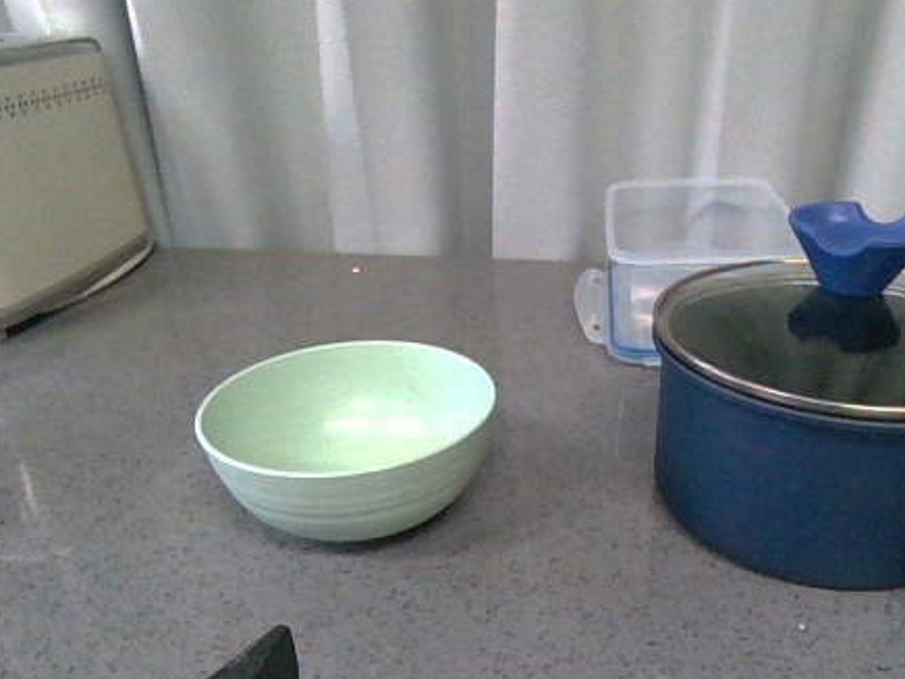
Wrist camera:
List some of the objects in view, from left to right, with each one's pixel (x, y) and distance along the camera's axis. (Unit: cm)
- light green bowl: [362, 439], 43.6 cm
- clear plastic container: [661, 233], 71.5 cm

